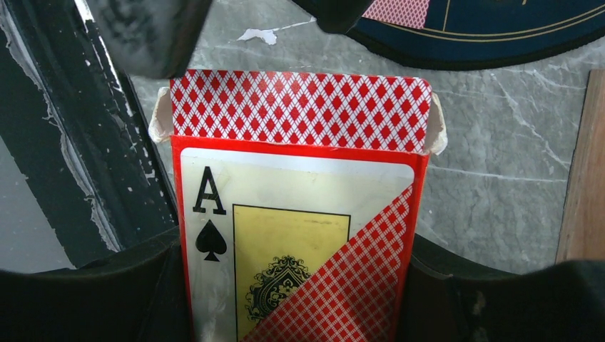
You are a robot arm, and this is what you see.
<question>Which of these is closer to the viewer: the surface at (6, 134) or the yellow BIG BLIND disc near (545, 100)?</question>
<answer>The camera can't see the yellow BIG BLIND disc from here.</answer>
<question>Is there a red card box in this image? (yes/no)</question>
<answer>yes</answer>
